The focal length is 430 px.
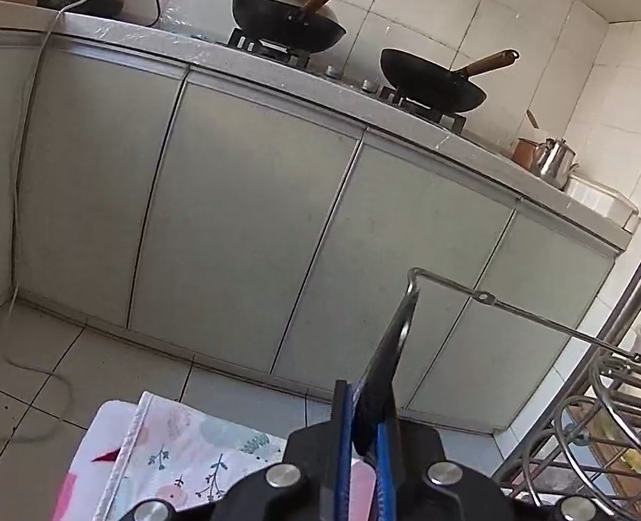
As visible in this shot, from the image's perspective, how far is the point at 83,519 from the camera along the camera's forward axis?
0.209 metres

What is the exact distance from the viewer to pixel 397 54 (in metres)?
1.010

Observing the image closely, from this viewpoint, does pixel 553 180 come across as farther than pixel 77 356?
Yes

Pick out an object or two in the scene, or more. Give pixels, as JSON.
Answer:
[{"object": "flat metal utensil", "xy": [392, 348]}]

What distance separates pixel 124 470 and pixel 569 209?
3.410ft

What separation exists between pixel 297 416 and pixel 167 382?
0.351 metres

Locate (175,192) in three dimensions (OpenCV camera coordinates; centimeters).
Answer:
(-31.6, -14.9, 88.9)

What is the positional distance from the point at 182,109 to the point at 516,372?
3.622 feet

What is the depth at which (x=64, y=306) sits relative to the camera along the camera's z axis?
0.997m

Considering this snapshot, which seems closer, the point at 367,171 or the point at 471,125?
the point at 367,171

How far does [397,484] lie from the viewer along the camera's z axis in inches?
2.95

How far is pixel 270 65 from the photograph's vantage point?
78.7cm

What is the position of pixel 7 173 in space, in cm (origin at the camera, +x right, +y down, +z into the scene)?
(-74.3, -21.4, 79.4)

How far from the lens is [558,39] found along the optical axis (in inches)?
49.10

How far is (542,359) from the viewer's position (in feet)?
3.606

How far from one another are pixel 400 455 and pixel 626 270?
1168 millimetres

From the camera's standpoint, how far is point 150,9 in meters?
1.186

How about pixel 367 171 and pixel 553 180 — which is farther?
pixel 553 180
